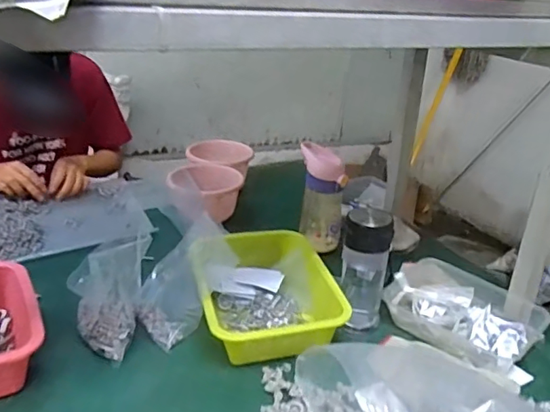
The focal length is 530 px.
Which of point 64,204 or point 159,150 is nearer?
point 64,204

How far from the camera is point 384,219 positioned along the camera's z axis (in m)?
0.73

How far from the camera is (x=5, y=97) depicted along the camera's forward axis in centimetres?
118.5

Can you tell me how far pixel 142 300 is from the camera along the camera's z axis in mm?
801

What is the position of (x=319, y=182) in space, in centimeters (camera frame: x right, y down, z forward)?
(8.1, -4.2, 94.9)

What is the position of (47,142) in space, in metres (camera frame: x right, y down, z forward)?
(-0.515, -0.143, 1.252)

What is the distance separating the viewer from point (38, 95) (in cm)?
123.1

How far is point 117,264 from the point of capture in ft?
2.34

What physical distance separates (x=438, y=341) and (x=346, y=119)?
6.142 feet

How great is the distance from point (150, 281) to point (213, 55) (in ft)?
4.90

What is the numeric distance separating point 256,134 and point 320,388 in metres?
1.77

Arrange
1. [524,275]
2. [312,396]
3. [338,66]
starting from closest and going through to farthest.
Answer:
[312,396] < [524,275] < [338,66]

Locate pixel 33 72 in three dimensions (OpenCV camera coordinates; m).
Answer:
(-0.522, -0.289, 1.203)

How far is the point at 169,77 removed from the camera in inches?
81.48

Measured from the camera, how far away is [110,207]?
1116mm

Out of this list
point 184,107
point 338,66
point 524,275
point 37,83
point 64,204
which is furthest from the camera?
point 338,66

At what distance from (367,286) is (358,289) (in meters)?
0.01

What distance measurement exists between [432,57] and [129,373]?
7.829 ft

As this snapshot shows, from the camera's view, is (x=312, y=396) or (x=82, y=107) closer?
(x=312, y=396)

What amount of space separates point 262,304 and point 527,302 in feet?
1.32

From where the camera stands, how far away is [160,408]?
25.28 inches

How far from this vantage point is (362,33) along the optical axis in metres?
0.51

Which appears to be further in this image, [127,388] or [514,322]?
[514,322]
